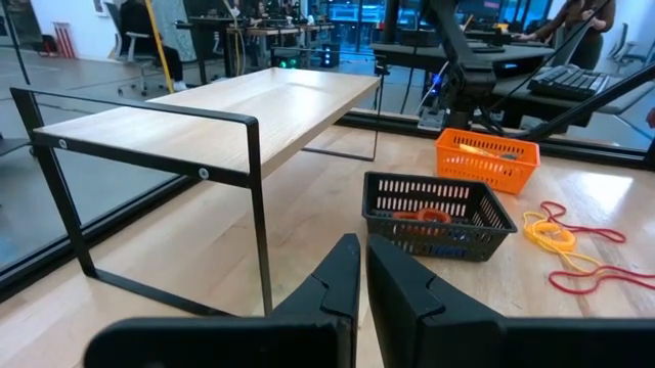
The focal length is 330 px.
Which of the surface at (x=285, y=29) and the surface at (x=553, y=152) is the camera farther from?
Answer: surface at (x=285, y=29)
How far is the surface at (x=553, y=152) away from the surface at (x=626, y=316) in cm?
Answer: 44
Which is farther out, the surface at (x=611, y=310) or the surface at (x=460, y=36)?
Answer: surface at (x=460, y=36)
